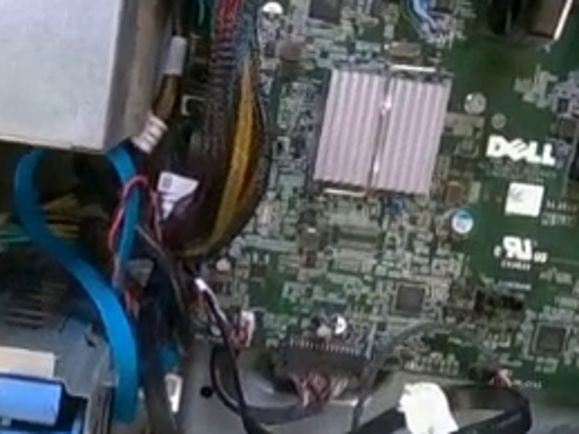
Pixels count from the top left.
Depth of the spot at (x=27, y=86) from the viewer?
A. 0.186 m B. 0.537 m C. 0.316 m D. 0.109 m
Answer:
A
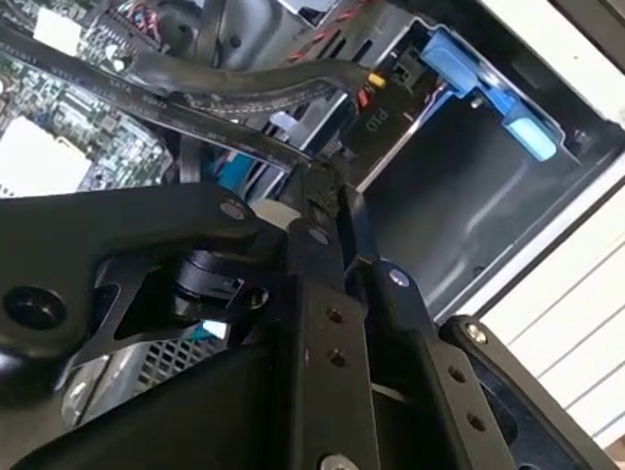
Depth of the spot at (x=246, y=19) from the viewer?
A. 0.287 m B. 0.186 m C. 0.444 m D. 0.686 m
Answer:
A
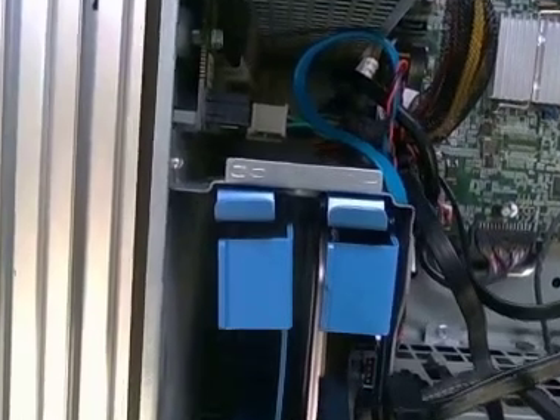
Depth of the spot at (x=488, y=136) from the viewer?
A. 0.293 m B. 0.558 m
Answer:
A
